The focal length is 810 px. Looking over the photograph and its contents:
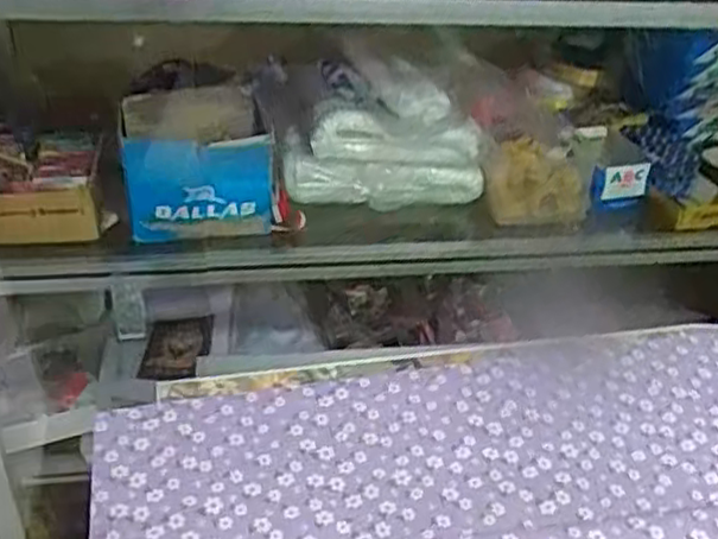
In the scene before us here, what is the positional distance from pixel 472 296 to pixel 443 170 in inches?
8.43

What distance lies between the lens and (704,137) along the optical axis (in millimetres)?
818

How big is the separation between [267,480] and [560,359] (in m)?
0.231

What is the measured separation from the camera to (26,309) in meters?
0.886

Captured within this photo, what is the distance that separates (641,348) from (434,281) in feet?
1.081

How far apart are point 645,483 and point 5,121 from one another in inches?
24.69

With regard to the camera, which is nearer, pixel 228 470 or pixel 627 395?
pixel 228 470

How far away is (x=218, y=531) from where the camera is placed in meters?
0.445

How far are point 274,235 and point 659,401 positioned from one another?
35.0cm

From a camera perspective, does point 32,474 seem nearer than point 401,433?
No

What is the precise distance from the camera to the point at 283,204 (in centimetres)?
74.7

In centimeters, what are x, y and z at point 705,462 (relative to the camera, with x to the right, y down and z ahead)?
(21.9, 12.2, 50.3)

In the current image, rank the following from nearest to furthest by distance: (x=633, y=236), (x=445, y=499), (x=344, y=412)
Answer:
(x=445, y=499) → (x=344, y=412) → (x=633, y=236)

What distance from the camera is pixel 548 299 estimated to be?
0.911 meters

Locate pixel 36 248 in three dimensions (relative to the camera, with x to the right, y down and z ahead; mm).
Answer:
(-264, -17, 673)

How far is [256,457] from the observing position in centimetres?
48.9

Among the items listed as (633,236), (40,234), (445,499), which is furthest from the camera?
(633,236)

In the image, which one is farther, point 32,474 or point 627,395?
point 32,474

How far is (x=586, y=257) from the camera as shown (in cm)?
75.4

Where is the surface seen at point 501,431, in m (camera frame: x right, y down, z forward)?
(0.092, 0.104, 0.517)

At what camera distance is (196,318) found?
2.951 ft

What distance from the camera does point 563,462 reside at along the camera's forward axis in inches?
19.60

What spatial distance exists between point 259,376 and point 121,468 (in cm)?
10.5
